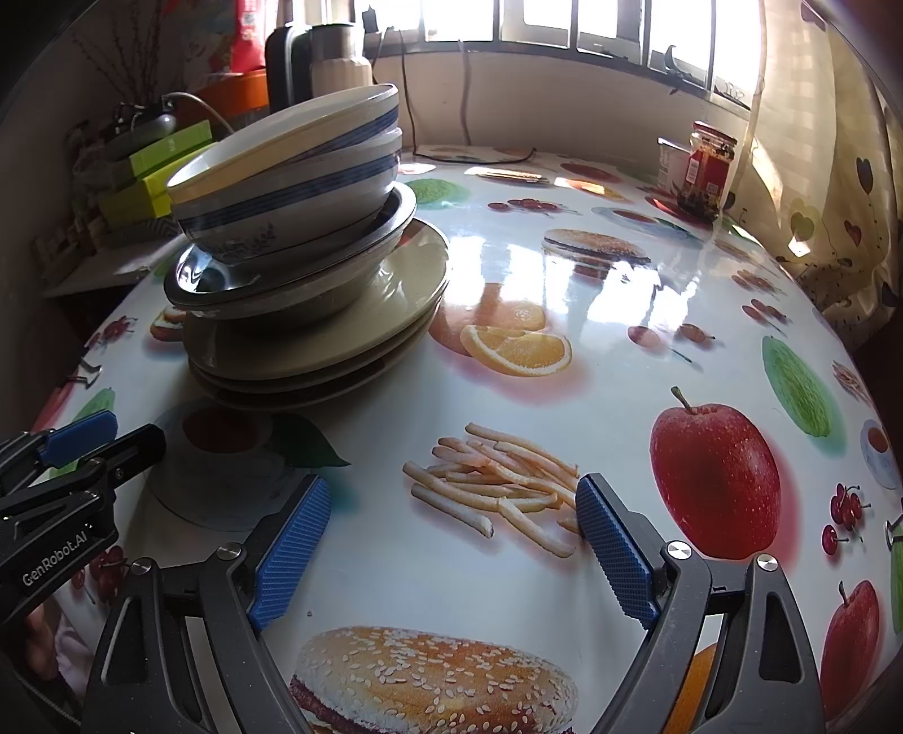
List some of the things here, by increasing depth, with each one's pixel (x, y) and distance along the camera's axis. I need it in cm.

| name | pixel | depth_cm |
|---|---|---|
| white bowl with blue stripes | [336, 121] | 8.4 |
| white bowl with blue stripes | [295, 203] | 9.6 |
| beige plate | [307, 380] | 12.2 |
| metal bowl | [202, 285] | 12.6 |
| beige plate | [294, 399] | 12.7 |
| beige plate | [411, 280] | 15.6 |
| white cup | [674, 157] | 34.6 |

